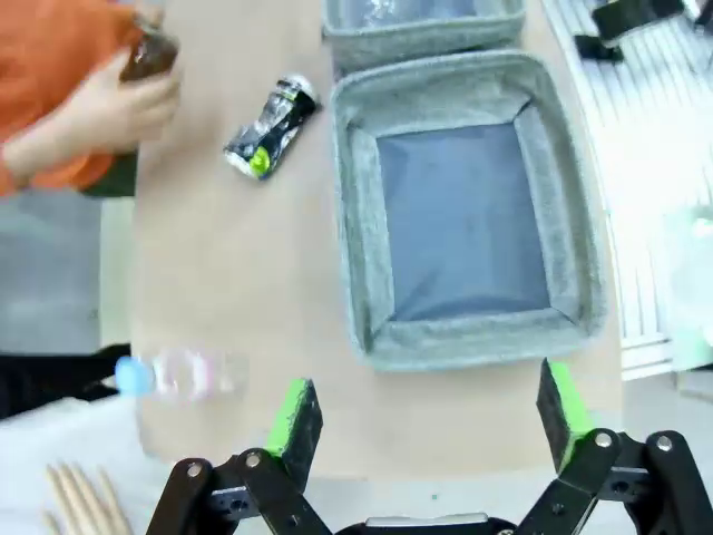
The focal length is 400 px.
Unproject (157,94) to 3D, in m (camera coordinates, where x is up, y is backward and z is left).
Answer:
(0.183, -0.350, 0.203)

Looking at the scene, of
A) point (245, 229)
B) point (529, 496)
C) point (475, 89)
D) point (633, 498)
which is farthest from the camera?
point (529, 496)

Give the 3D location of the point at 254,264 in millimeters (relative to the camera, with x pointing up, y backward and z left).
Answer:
(11, -463, 119)

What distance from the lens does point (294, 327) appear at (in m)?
0.443

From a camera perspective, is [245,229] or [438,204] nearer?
[438,204]

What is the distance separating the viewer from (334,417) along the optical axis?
0.420m

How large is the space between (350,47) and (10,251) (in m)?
1.984

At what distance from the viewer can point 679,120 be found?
1.566 ft

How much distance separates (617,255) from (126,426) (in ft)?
2.397

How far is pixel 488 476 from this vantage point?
37.5cm

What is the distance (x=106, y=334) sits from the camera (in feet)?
5.269

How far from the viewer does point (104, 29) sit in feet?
1.507

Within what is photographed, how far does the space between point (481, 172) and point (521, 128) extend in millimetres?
70

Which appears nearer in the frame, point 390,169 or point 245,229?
point 390,169

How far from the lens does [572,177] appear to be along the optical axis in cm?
33.7

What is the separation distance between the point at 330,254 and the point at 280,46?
12.14 inches

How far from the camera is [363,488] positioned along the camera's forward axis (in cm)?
123.2

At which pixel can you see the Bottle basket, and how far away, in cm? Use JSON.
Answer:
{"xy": [351, 222], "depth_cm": 37.8}
